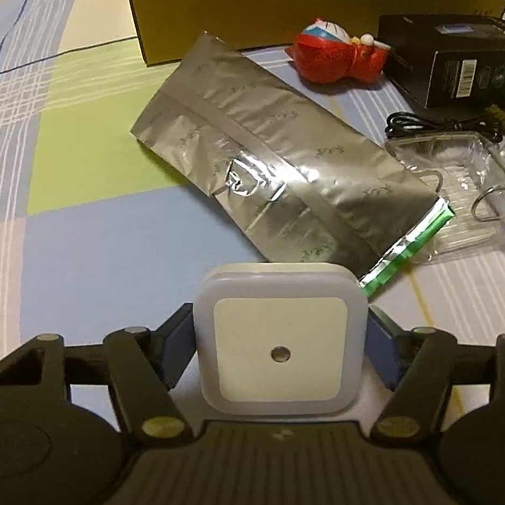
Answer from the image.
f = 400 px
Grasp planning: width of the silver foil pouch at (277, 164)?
about 0.077 meters
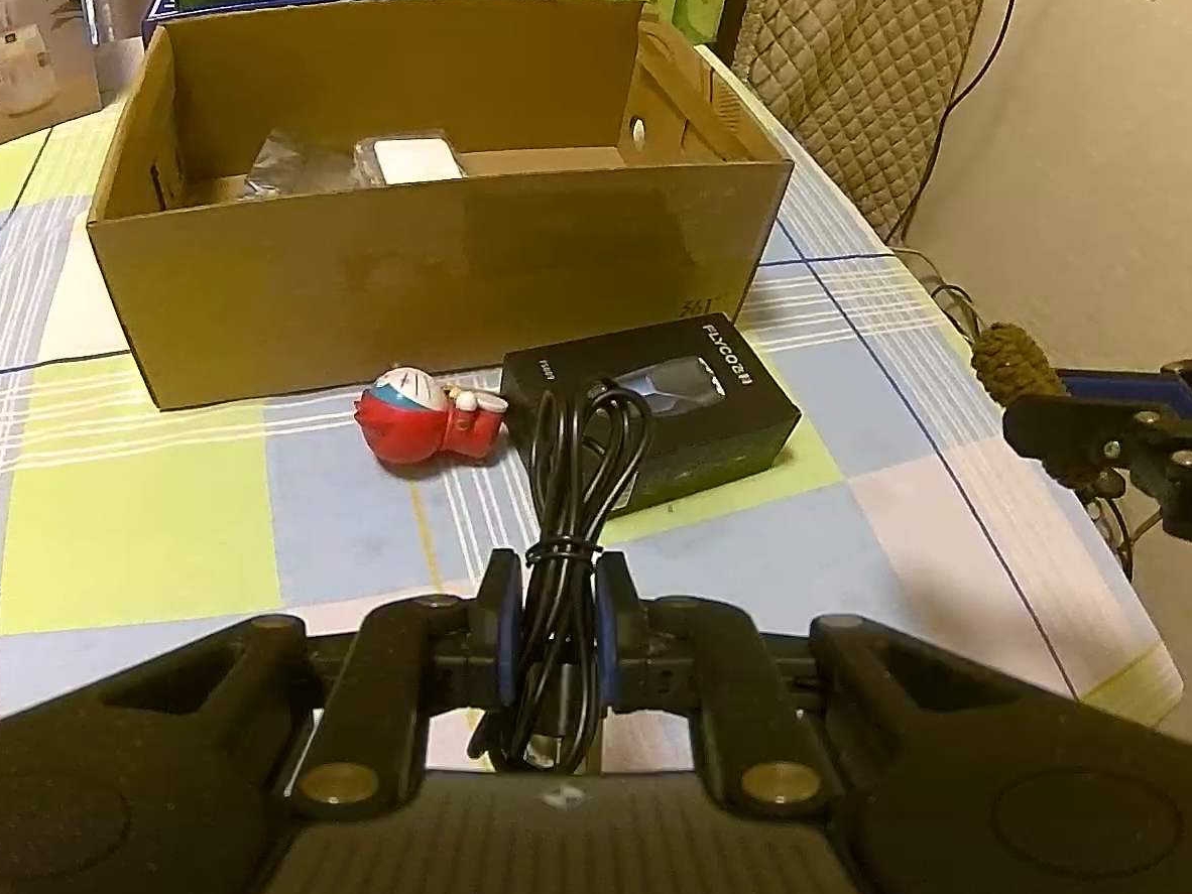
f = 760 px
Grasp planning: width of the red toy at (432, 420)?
about 0.039 meters
